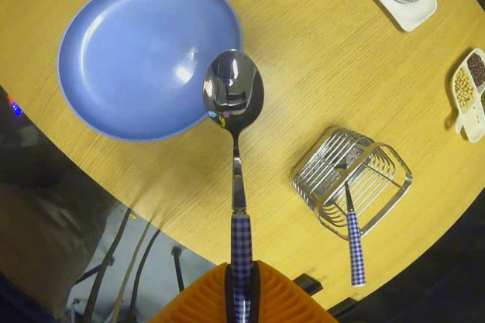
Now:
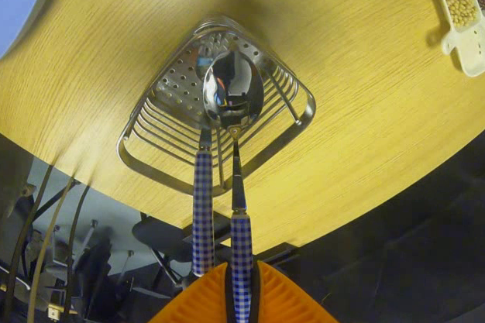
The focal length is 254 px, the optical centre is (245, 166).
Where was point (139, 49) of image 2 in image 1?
[281, 143]
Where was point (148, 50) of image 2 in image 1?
[288, 145]
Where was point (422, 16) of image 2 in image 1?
[441, 108]
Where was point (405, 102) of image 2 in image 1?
[434, 172]
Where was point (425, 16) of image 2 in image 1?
[443, 107]
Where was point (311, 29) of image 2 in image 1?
[383, 132]
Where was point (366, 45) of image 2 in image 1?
[411, 137]
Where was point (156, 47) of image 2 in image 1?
[294, 143]
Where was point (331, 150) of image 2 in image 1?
[391, 214]
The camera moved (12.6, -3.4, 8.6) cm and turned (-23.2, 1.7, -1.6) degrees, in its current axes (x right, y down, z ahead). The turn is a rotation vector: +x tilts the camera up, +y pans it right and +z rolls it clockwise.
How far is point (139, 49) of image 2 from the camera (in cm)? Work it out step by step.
Match in image 1: (281, 143)
Lens distortion: too large to triangulate
Estimated depth ≈ 17.8 cm
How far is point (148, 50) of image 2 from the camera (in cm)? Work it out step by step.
Match in image 1: (288, 145)
Lens distortion: too large to triangulate
Estimated depth ≈ 18.1 cm
